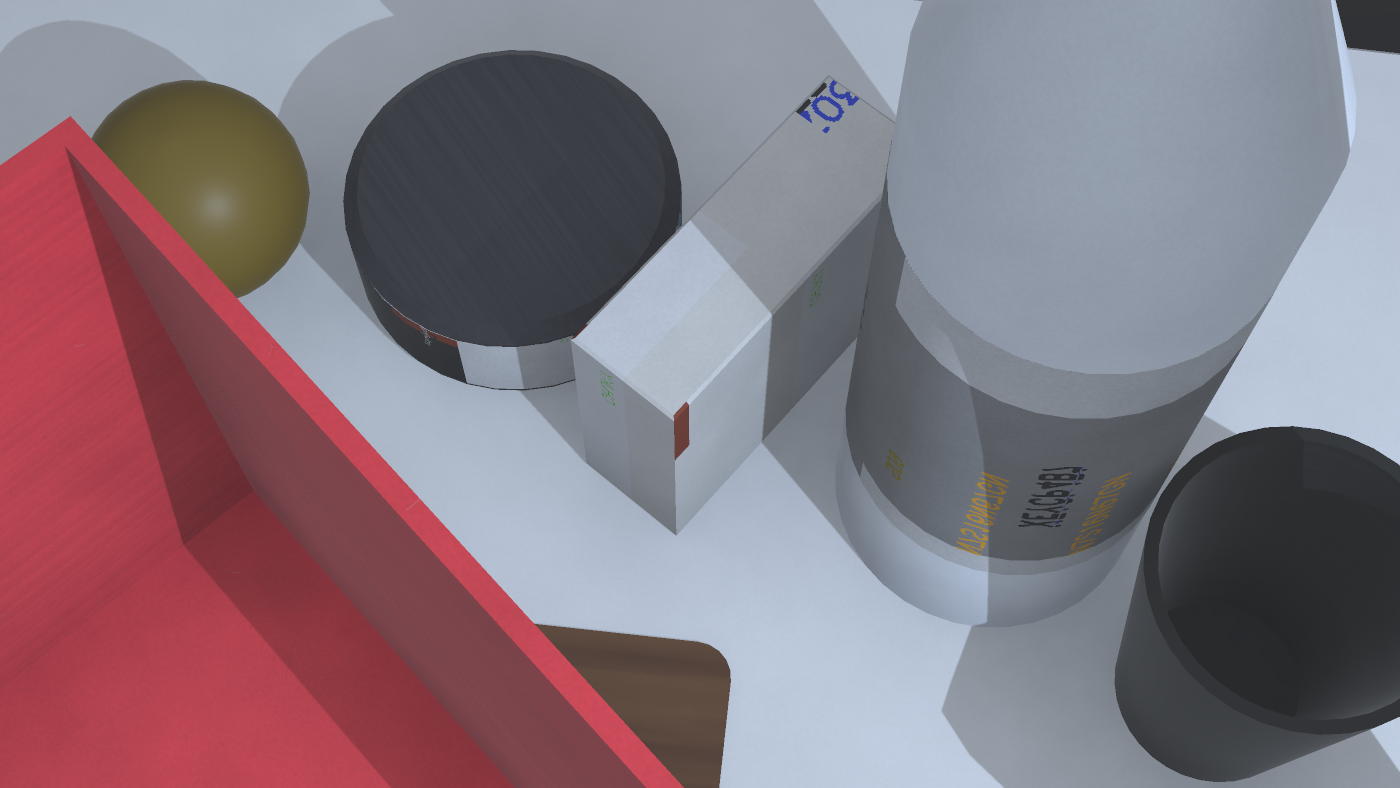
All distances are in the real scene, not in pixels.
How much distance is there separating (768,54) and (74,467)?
228 millimetres

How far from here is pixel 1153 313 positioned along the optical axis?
1.112 feet

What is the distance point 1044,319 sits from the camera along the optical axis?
34.7 cm

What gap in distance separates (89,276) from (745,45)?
0.231 m

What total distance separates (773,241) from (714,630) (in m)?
0.102

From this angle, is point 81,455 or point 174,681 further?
point 174,681

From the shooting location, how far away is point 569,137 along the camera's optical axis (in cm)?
51.4

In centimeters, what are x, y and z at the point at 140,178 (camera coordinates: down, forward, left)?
(-5.2, 48.7, 13.4)

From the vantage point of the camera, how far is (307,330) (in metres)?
0.530

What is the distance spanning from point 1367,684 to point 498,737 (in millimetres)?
190

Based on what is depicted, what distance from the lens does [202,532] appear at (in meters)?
0.504

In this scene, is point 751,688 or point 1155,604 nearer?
point 1155,604

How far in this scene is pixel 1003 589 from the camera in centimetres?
47.2

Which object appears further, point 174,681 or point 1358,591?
point 174,681

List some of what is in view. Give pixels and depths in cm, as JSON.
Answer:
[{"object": "box", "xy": [736, 310], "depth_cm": 45.0}, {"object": "ball", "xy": [214, 174], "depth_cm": 48.8}]

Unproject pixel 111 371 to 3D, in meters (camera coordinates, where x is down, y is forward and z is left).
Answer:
(-0.005, 0.420, 0.122)

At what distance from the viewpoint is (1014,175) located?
32.4cm

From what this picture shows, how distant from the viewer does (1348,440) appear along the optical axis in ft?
1.404
